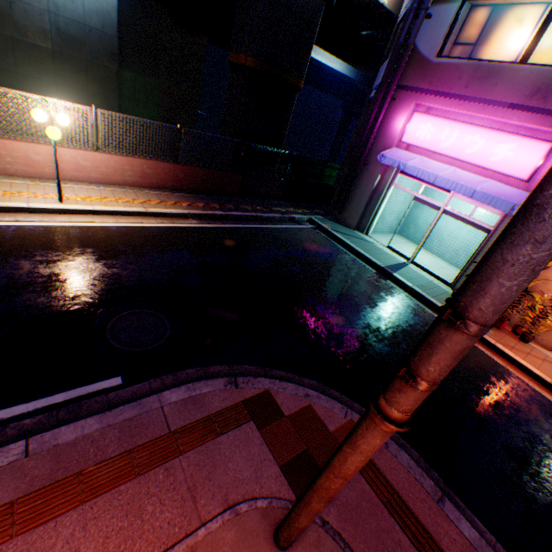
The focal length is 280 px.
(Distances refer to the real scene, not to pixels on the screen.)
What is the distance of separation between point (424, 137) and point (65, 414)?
12.7 metres

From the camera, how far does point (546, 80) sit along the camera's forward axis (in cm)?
764

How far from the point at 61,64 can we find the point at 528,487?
23792 millimetres

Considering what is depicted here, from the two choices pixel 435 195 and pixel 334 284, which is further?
pixel 435 195

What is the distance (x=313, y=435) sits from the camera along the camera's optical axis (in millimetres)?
4004

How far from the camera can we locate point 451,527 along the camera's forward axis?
11.5ft

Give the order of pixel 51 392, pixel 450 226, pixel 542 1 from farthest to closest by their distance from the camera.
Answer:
pixel 450 226
pixel 542 1
pixel 51 392

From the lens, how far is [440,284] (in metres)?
10.5

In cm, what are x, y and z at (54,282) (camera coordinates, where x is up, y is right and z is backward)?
(-12, -427, -533)

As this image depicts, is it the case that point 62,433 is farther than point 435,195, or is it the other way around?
point 435,195

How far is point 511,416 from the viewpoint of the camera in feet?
19.2

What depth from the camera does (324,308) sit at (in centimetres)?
725

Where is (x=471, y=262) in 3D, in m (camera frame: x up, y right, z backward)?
(0.47, 6.93, -9.79)

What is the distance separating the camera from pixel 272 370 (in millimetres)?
5039

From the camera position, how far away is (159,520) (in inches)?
110

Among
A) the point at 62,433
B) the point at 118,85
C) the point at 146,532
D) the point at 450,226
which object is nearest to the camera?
the point at 146,532

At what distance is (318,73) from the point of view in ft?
115

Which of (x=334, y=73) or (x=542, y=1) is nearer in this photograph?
(x=542, y=1)

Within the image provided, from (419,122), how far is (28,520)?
44.6 feet

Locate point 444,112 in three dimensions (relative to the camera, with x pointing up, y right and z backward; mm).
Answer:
(5987, 6176, -10109)

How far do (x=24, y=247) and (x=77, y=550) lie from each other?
588 cm

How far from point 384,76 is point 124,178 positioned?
35.5 feet

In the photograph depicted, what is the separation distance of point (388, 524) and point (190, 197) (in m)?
10.6
